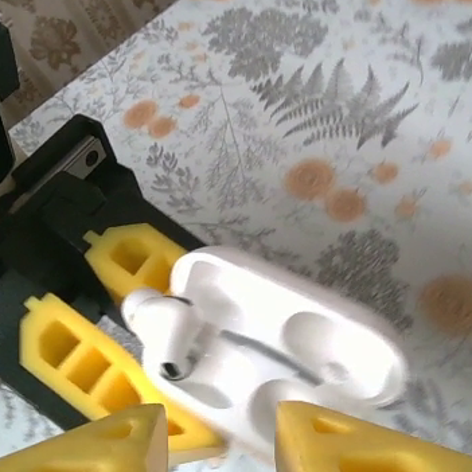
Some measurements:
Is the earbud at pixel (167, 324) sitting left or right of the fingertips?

left

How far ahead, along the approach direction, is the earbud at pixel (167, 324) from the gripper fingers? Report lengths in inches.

1.4 in

